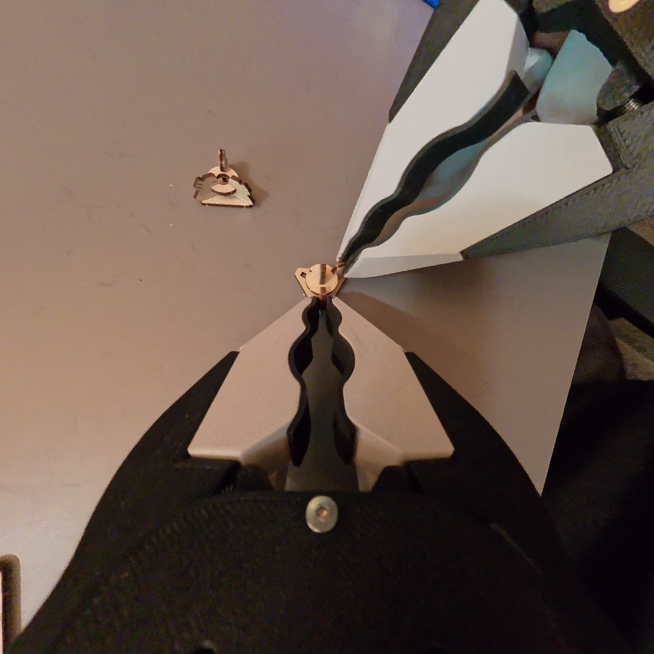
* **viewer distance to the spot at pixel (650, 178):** 65mm
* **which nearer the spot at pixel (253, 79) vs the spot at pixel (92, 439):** the spot at pixel (92, 439)
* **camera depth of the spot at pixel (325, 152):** 186mm
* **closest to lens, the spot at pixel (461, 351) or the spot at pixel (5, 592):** the spot at pixel (5, 592)
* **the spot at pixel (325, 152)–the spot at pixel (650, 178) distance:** 166mm
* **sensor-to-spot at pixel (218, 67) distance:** 184mm
